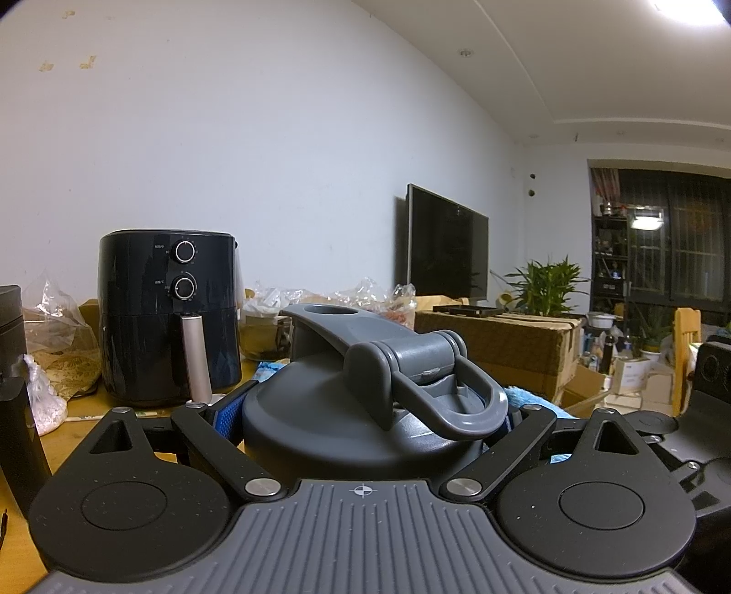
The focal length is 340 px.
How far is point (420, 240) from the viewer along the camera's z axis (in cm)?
163.2

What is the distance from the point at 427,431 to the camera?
88 millimetres

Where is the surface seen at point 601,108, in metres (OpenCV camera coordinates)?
(2.020, -1.708, 1.982)

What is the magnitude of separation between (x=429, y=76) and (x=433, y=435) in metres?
2.31

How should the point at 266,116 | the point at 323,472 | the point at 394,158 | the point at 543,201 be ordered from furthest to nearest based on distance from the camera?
the point at 543,201
the point at 394,158
the point at 266,116
the point at 323,472

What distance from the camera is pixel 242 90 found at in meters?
0.95

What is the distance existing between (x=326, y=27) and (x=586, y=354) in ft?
8.61

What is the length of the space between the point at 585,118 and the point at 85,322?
11.625ft

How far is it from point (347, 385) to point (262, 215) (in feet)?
3.62

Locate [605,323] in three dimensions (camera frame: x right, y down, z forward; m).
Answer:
(1.920, 0.116, 2.207)

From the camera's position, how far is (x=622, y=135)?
2298 mm

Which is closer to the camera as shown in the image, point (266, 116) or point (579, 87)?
point (266, 116)

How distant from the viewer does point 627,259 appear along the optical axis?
2.69 m

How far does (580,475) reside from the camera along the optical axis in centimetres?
5.7

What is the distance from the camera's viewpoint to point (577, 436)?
0.274 feet

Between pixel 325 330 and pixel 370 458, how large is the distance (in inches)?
1.69

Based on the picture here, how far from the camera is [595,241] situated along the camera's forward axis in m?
2.82

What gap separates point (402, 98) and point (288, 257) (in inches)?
45.41

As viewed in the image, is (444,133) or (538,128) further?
(538,128)

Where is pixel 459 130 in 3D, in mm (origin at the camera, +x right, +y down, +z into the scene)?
(662, -1235, 2065)

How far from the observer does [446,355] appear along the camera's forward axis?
0.10 meters

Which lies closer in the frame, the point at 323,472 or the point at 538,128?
the point at 323,472

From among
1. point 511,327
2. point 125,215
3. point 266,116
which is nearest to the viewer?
point 511,327
